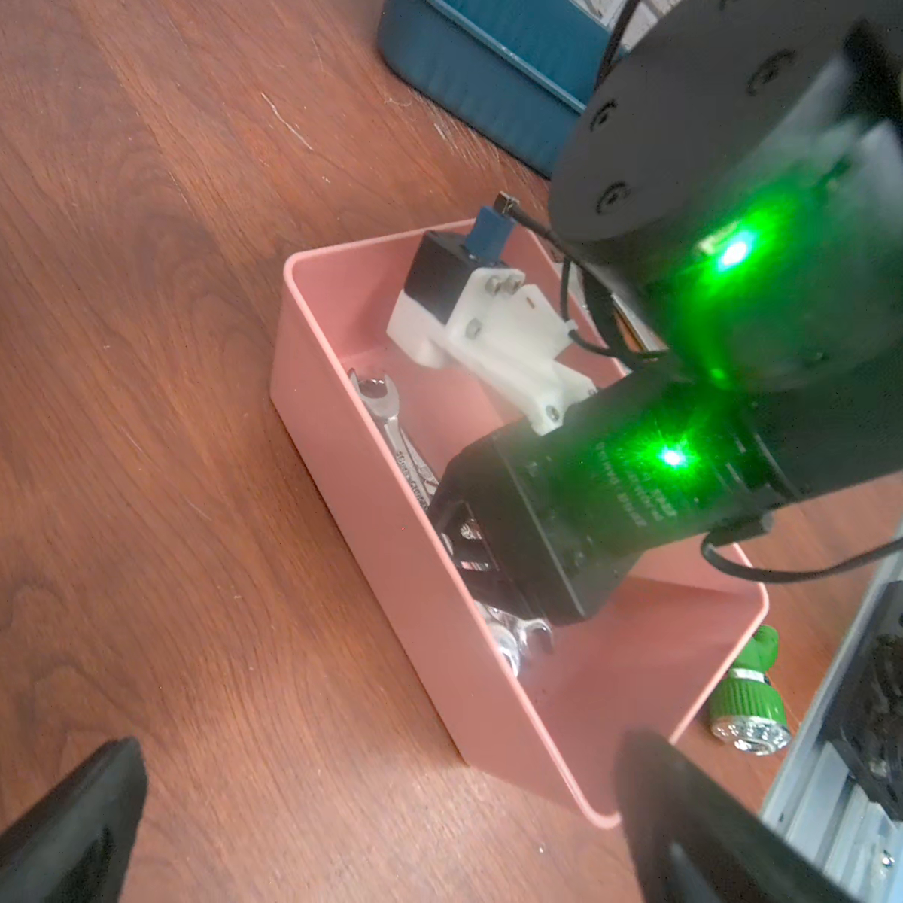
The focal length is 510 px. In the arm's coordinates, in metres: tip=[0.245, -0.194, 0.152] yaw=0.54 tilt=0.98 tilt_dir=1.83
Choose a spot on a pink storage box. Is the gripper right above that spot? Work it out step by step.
Pink storage box: at (629, 672)
Where the gripper would land: (260, 732)
Offset right in the picture ≈ 0.173 m
Offset up in the picture ≈ 0.024 m
Picture right, in the arm's axes = (cos(yaw), sin(yaw)) = (cos(0.54), sin(0.54)) = (0.858, 0.514)
Picture up, in the arm's axes = (-sin(yaw), cos(yaw)) = (-0.514, 0.858)
Move = offset right × picture right + offset up × picture up = 0.173 × (0.858, 0.514) + 0.024 × (-0.514, 0.858) = (0.136, 0.110) m
Goal = tip + move = (0.245, -0.194) + (0.136, 0.110) = (0.381, -0.084) m
Distance to move = √(0.136² + 0.110²) = 0.175 m
Lined up (within 0.02 m)? 0.175 ≥ 0.02, so no
